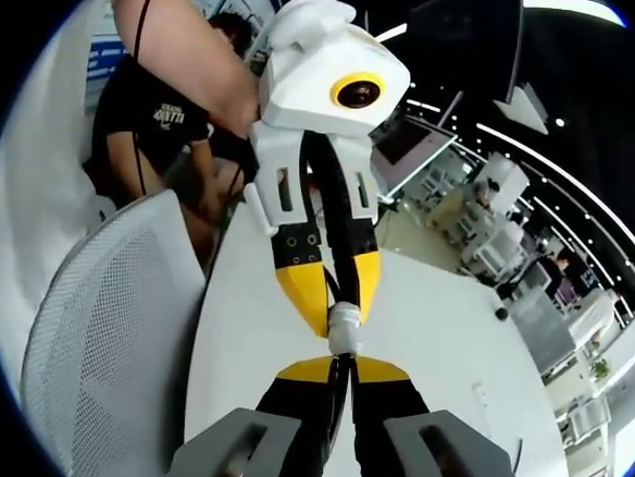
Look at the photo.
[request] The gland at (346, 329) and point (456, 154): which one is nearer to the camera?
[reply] the gland at (346, 329)
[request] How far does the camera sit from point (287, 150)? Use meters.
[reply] 0.128 m
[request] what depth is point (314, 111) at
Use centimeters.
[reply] 11.1 cm
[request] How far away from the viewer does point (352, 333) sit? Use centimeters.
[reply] 11.9 cm
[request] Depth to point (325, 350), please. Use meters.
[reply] 0.333 m
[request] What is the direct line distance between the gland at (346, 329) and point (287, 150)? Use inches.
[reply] 4.2 in
